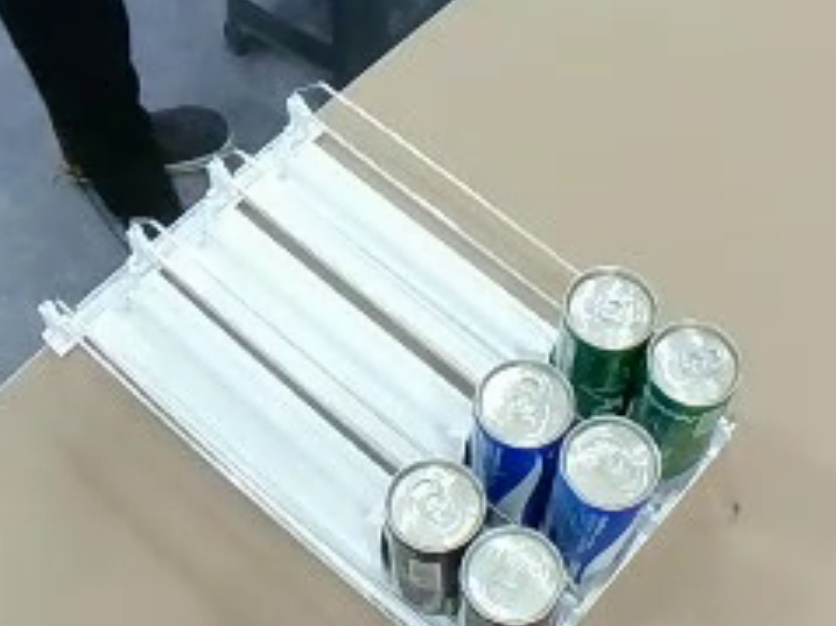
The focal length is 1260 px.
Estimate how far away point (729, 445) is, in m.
0.804
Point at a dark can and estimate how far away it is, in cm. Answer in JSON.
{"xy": [522, 414], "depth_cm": 64.2}
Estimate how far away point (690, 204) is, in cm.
89.1
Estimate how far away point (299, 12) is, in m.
2.099
